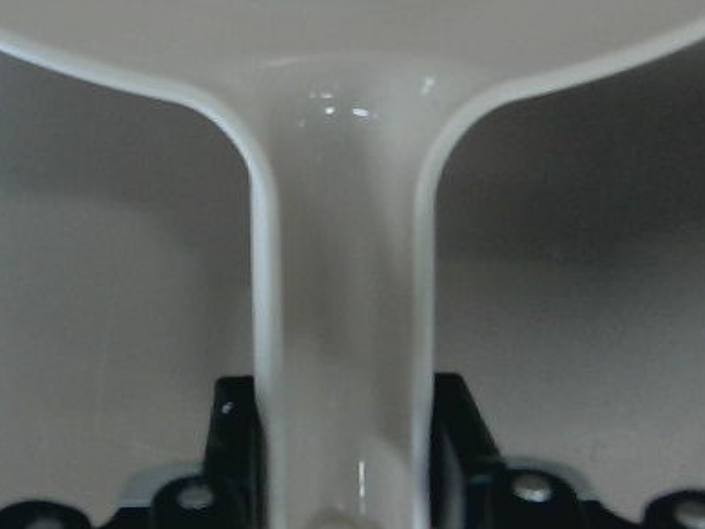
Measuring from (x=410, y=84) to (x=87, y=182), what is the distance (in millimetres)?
91

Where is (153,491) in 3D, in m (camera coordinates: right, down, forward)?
(-0.026, 0.030, 0.112)

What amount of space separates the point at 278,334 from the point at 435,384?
2.9 cm

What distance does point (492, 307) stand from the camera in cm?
22.4

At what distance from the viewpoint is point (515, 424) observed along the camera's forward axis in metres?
0.239

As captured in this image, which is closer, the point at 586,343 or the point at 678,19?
the point at 678,19

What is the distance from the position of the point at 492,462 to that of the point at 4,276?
0.457 ft

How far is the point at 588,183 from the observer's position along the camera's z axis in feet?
0.700

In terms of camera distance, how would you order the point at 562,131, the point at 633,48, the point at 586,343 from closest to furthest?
the point at 633,48 → the point at 562,131 → the point at 586,343

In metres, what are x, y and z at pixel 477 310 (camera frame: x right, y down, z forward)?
(0.032, 0.012, 0.224)

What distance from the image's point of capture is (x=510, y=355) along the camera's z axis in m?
0.230

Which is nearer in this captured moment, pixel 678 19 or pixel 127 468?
pixel 678 19

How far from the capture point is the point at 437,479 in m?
0.147

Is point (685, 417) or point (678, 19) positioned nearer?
point (678, 19)

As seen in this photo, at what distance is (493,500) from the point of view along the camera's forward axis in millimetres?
115

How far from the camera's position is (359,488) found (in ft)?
0.518

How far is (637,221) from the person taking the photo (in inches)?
8.60

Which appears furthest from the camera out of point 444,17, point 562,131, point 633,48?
point 562,131

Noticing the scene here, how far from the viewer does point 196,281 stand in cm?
21.4

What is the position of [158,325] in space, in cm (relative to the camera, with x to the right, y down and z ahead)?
(-5.0, 1.6, 21.8)

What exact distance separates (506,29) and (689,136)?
0.232 feet

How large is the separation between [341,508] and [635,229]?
10.9cm

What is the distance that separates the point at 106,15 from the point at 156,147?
0.133 feet
